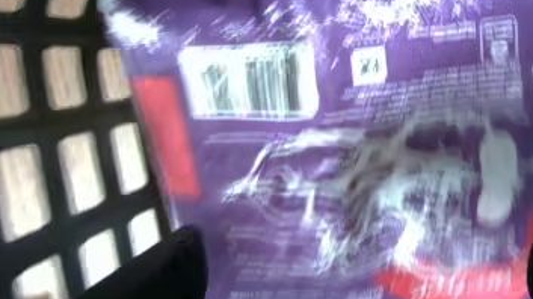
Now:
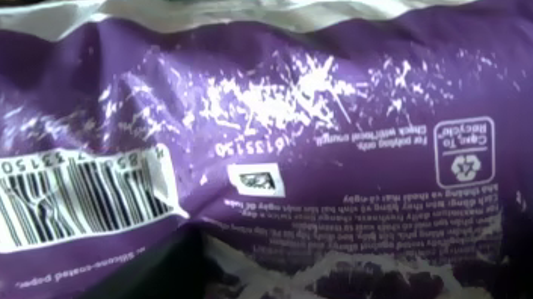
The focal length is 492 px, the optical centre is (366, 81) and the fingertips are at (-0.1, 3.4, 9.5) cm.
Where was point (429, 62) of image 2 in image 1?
out of view
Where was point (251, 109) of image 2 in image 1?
[367, 15]
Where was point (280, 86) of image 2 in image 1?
[384, 2]
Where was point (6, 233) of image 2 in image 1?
[204, 99]
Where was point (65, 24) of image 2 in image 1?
out of view
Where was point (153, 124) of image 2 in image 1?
[303, 26]
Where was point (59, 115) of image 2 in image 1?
[240, 23]
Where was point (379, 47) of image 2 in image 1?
out of view
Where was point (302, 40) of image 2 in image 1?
out of view
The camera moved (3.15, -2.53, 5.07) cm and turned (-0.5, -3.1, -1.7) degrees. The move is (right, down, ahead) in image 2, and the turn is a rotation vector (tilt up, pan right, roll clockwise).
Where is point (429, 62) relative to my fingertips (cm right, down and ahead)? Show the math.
Match in image 1: out of view, so can't triangulate
Depth by eye ~ 8.2 cm
Right of the camera = (x - centre x) * depth / focal length = (429 - 366) * 8.2 / 492 = 1.0 cm
Down from the camera = (y - centre y) * depth / focal length = (62 - 81) * 8.2 / 492 = -0.3 cm
Offset = (right, down, depth) - fingertips = (1.0, -0.3, 8.2) - (-0.1, 3.4, 9.5) = (1.1, -3.7, -1.3) cm
Would closing now pinch that exact spot? no
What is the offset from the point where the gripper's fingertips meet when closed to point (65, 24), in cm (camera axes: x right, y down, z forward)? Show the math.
Match in image 1: out of view, so can't triangulate
Depth by eye ~ 9.0 cm
Right of the camera = (x - centre x) * depth / focal length = (65 - 366) * 9.0 / 492 = -5.5 cm
Down from the camera = (y - centre y) * depth / focal length = (24 - 81) * 9.0 / 492 = -1.0 cm
Offset = (right, down, depth) - fingertips = (-5.5, -1.0, 9.0) - (-0.1, 3.4, 9.5) = (-5.4, -4.4, -0.5) cm
Would closing now pinch that exact spot? no
